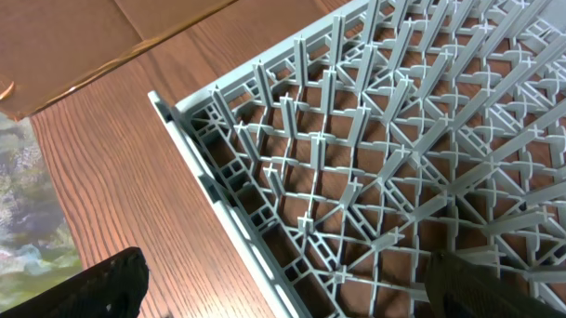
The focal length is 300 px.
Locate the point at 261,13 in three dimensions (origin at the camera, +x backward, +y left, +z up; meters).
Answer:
(-0.470, 0.033, 0.227)

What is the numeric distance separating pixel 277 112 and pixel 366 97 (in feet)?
0.38

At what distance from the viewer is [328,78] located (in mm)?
343

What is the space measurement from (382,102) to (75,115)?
432 mm

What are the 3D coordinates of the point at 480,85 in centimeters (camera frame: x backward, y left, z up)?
(-38.2, -25.1, 9.4)

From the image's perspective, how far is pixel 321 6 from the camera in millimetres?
460

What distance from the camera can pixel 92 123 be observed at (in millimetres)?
429

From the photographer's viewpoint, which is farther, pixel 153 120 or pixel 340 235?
pixel 153 120

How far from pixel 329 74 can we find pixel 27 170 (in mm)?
527

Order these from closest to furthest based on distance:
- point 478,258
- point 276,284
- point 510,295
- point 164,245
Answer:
point 510,295
point 276,284
point 478,258
point 164,245

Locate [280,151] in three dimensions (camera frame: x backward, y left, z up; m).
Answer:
(-0.370, 0.003, 0.010)

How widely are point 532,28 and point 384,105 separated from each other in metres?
0.23

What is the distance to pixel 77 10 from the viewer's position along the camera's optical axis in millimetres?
380

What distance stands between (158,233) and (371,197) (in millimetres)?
252

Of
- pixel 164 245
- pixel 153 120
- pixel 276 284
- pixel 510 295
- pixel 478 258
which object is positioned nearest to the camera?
pixel 510 295

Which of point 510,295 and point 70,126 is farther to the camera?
point 70,126

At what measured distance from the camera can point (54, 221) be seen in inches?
18.78

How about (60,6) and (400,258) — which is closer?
(400,258)

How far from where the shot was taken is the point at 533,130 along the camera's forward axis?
267 millimetres

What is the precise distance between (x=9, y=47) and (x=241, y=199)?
0.35 metres

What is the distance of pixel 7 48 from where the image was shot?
372 mm

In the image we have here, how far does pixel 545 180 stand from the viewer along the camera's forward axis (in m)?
0.34

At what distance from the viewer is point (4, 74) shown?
392 millimetres
